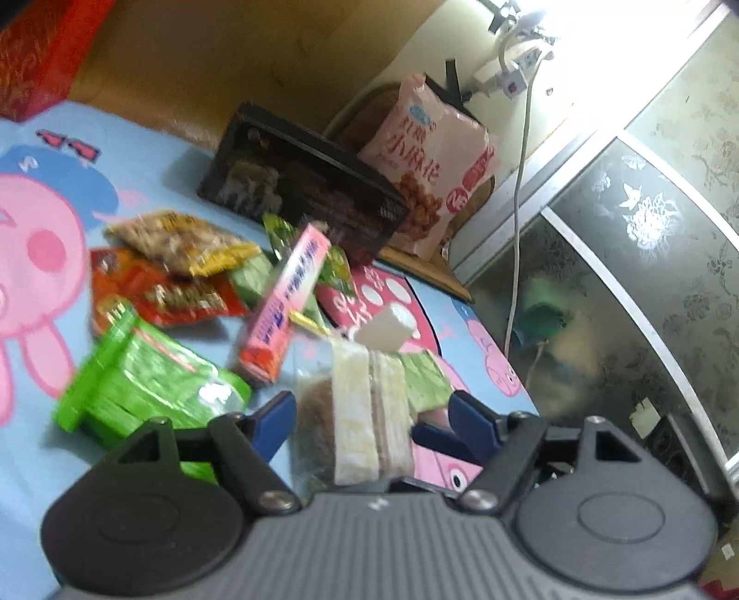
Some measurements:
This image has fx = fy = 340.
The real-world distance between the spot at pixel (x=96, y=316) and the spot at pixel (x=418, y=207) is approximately 17 inches.
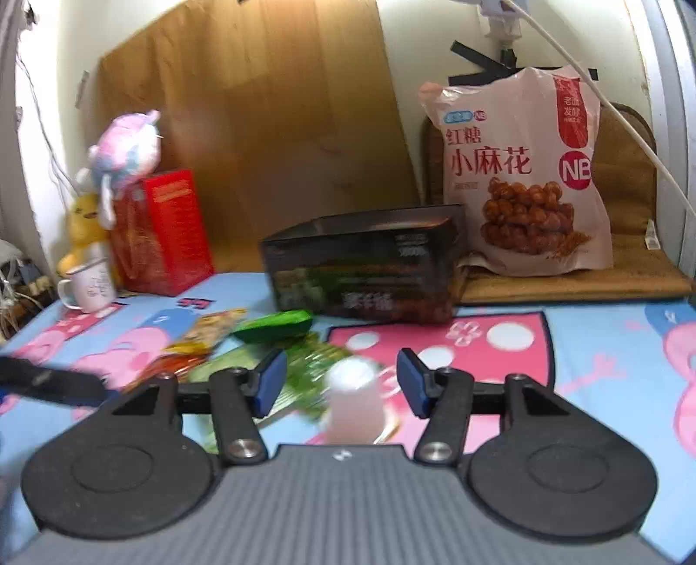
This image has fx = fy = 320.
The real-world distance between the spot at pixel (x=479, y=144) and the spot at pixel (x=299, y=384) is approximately 12 inches.
